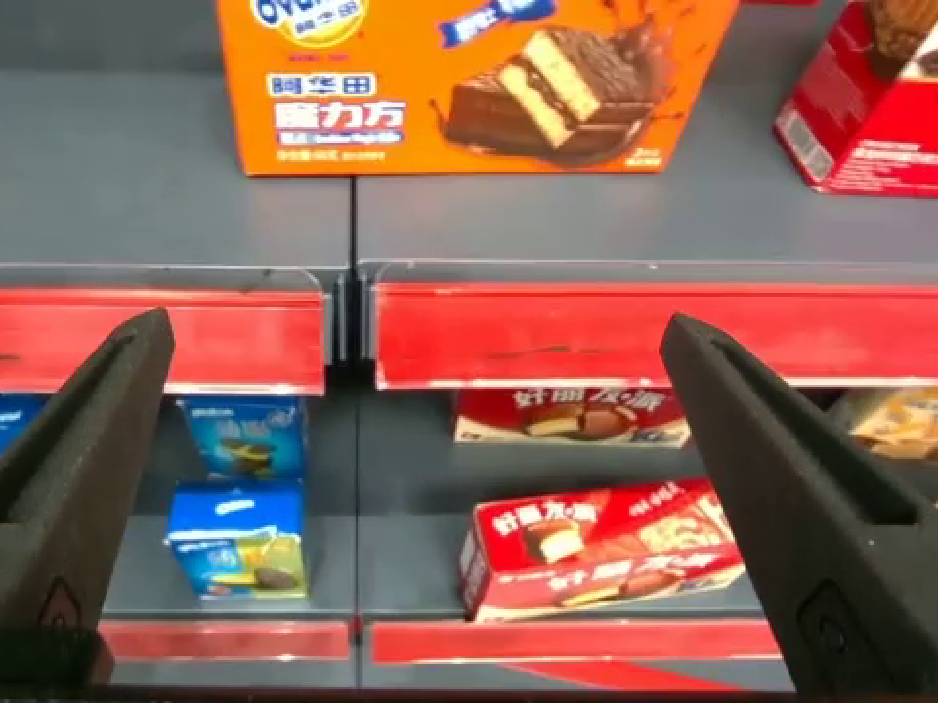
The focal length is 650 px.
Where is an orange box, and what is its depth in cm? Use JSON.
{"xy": [389, 86], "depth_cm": 23.4}
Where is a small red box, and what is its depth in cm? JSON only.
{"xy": [610, 545], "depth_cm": 47.3}
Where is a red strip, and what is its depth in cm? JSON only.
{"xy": [468, 332], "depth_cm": 23.4}
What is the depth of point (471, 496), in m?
0.607
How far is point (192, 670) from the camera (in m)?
0.557
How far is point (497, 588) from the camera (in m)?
0.479
